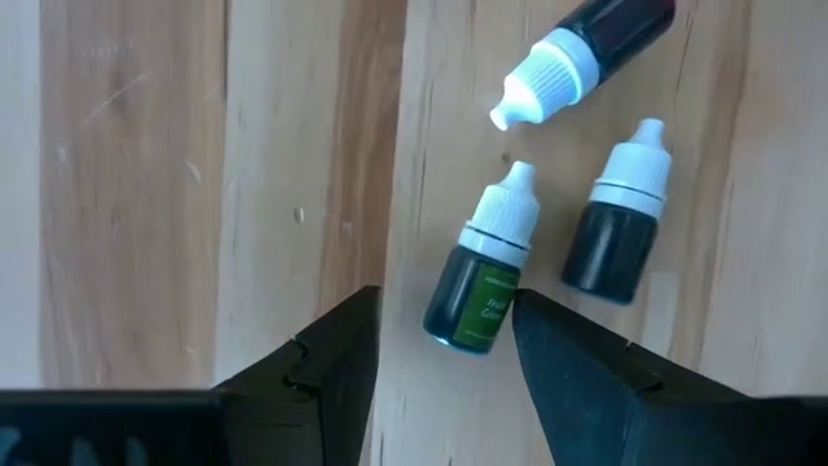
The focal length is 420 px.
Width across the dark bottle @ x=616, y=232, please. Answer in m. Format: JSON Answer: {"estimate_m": 0.017}
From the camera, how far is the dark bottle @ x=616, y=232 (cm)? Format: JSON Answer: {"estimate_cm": 10.1}
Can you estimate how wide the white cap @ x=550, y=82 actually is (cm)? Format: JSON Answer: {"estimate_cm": 1.5}
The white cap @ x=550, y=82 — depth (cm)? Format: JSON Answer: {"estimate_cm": 9.9}
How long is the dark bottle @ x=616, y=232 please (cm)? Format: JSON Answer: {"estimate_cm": 4.8}
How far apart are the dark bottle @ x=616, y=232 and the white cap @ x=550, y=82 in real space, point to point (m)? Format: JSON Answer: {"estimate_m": 0.039}
